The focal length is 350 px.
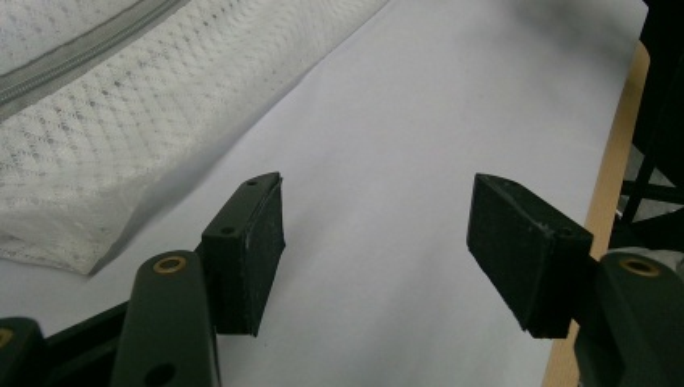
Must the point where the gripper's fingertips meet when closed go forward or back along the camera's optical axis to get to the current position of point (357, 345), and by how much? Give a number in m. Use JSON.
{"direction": "forward", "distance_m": 0.024}

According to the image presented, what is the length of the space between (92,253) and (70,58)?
0.081 meters

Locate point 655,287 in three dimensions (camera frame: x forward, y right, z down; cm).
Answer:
(6.0, 5.4, 1.6)

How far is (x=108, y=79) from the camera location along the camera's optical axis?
140mm

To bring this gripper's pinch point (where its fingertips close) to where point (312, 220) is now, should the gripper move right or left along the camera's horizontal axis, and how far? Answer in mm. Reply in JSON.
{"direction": "left", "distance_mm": 23}

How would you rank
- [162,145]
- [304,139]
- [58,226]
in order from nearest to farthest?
[58,226] < [162,145] < [304,139]

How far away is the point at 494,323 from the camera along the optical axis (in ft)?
0.533

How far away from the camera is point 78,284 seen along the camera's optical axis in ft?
0.368

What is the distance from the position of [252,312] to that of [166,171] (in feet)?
0.272

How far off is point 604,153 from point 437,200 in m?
0.158

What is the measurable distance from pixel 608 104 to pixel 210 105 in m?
0.292

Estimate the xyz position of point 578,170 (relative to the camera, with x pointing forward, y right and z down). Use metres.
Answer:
(0.226, 0.155, -0.015)

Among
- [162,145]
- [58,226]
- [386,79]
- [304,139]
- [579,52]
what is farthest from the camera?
[579,52]

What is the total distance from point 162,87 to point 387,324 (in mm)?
136

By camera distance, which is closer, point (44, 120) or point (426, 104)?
point (44, 120)

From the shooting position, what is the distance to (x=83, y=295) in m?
0.112

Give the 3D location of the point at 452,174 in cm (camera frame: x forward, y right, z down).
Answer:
(18.7, 6.0, -1.0)

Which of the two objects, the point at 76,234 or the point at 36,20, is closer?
the point at 76,234

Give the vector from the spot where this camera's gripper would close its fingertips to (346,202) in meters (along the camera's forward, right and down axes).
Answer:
(0.046, -0.008, -0.002)

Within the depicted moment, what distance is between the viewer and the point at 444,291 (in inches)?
6.28

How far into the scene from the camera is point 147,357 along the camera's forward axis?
0.048 metres

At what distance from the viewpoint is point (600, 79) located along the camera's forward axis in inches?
10.93

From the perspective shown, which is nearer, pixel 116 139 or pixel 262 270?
pixel 262 270

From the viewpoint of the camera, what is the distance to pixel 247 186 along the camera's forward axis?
9.7cm

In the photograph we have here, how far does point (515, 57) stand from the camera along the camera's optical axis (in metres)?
0.247

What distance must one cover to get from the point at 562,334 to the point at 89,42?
0.189m

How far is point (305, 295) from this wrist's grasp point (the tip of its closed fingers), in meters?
0.048
